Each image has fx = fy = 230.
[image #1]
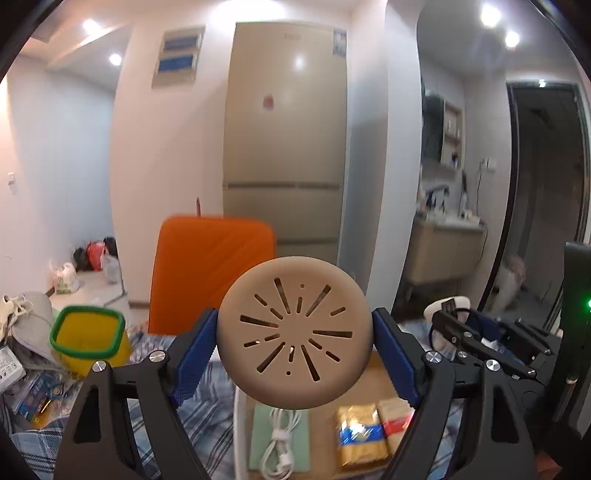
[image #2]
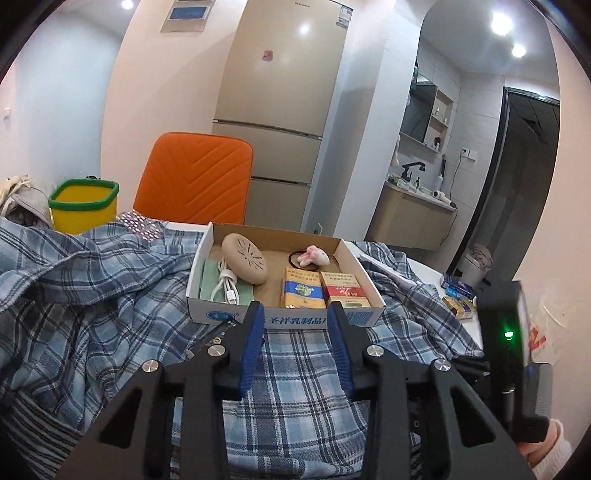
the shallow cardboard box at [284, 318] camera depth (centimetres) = 24.4
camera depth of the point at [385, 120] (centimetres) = 108.1
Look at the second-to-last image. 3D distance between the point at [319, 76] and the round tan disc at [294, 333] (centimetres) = 103.3
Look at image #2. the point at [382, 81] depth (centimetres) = 95.2
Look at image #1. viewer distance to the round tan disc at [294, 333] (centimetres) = 10.1
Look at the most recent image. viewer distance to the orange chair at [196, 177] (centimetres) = 57.5
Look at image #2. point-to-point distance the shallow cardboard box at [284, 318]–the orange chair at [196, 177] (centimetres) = 50.9
